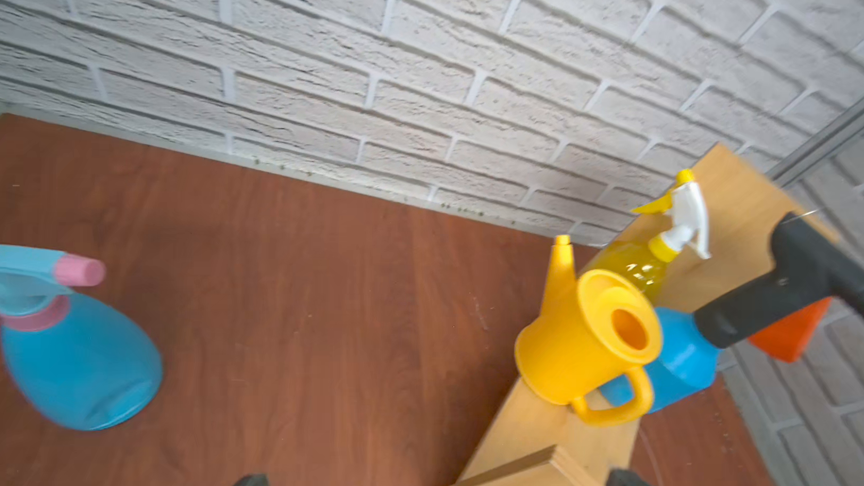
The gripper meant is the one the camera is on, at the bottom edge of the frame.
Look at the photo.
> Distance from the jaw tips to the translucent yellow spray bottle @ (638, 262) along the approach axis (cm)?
32.7 cm.
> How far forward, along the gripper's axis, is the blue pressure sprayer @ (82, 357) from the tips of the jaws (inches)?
5.5 in.
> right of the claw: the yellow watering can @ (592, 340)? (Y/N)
Y.
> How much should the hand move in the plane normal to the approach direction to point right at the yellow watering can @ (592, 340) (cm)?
Right 13.8 cm / down 10.2 cm.
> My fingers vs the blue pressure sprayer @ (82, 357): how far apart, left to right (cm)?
Left 25.3 cm.
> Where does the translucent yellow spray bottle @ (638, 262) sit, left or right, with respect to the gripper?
Right.
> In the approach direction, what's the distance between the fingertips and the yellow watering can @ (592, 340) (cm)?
20.5 cm.
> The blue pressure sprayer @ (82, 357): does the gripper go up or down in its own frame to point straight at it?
Down.
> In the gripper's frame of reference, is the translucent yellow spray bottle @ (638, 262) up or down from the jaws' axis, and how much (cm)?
Down 8.4 cm.
